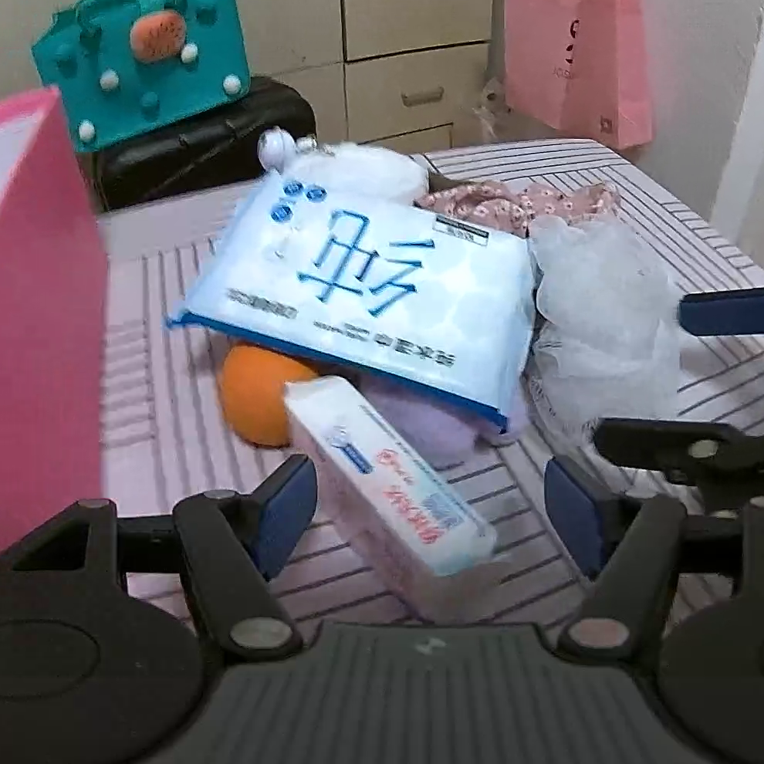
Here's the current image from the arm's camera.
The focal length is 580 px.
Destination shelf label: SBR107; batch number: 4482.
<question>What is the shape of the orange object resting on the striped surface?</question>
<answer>Round, like a ball</answer>
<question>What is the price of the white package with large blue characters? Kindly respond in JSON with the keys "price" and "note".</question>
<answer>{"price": null, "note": "The price cannot be determined from the photo."}</answer>
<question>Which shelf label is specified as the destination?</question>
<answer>SBR107</answer>
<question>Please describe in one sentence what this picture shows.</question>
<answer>A dark gripper is positioned over a striped surface holding a white and blue package, a long white box-like item, an orange round object, clear plastic and other items, with pink objects and drawers nearby.</answer>
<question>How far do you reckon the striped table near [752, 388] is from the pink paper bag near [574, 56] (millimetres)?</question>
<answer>782 millimetres</answer>
